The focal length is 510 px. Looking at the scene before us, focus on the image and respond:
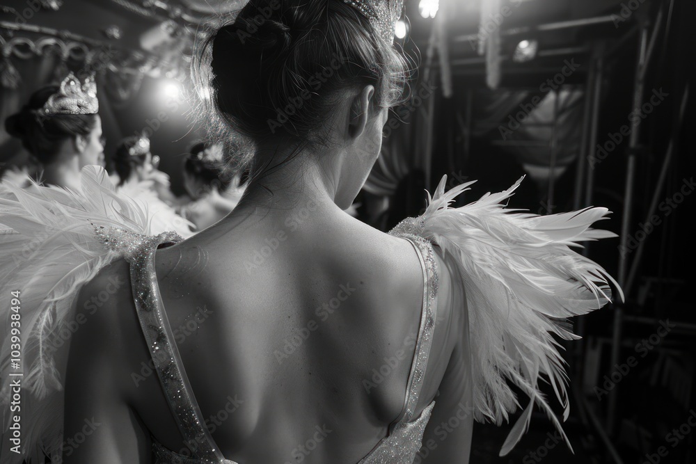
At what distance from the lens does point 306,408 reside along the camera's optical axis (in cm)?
64

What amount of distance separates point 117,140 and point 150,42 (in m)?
0.51

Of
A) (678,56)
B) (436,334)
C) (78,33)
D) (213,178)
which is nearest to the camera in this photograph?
(436,334)

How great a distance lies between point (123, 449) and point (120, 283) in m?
0.20

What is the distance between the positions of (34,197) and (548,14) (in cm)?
204

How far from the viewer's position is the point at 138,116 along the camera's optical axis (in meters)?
2.46

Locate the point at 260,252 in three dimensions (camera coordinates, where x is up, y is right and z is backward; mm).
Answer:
(-26, -108, -631)

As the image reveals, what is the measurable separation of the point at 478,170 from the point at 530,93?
0.38m

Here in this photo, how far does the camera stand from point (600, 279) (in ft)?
2.77

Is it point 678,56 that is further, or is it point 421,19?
point 421,19

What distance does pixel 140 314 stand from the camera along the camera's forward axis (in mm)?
595

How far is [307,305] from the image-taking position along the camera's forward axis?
63 centimetres

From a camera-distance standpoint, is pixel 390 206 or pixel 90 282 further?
pixel 390 206

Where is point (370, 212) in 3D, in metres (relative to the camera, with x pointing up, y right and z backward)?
(0.09, 0.11, -2.47)

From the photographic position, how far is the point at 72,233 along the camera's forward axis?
0.77 m

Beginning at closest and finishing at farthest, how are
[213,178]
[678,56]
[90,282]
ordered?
1. [90,282]
2. [678,56]
3. [213,178]

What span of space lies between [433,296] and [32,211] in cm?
63

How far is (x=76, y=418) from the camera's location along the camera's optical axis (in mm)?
597

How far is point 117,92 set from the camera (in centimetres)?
238

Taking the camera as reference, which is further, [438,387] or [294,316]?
[438,387]

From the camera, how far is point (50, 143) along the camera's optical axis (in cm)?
210

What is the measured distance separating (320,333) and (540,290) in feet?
1.22

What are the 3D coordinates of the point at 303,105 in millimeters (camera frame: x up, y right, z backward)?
(158, -55, -641)
